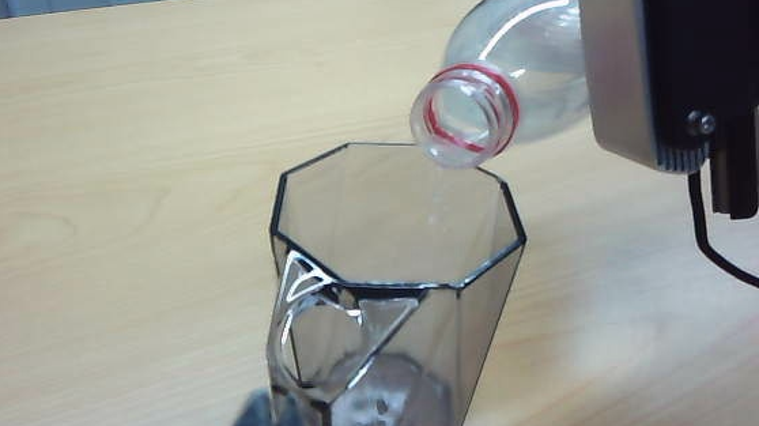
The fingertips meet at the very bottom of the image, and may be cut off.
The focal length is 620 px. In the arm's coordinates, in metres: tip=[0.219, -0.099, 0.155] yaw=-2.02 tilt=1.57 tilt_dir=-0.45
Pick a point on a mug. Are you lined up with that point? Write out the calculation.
Mug: pixel (399, 293)
Spot straight below the gripper: below the image
Offset right in the image ≈ 0.025 m
Offset up in the image ≈ 0.061 m
Image right, in the arm's axes = (cos(yaw), sin(yaw)) = (cos(-2.02), sin(-2.02)) = (-0.434, -0.901)
Image up, in the arm's axes = (-sin(yaw), cos(yaw)) = (0.901, -0.434)
Move = offset right * image right + offset up * image up = 0.025 * (-0.434, -0.901) + 0.061 * (0.901, -0.434) = (0.044, -0.049) m
New position = tip + move = (0.219, -0.099) + (0.044, -0.049) = (0.263, -0.148) m
Length of the move = sqrt(0.044^2 + (-0.049)^2) = 0.066 m
Lined up (within 0.02 m)? 0.066 >= 0.02, so no
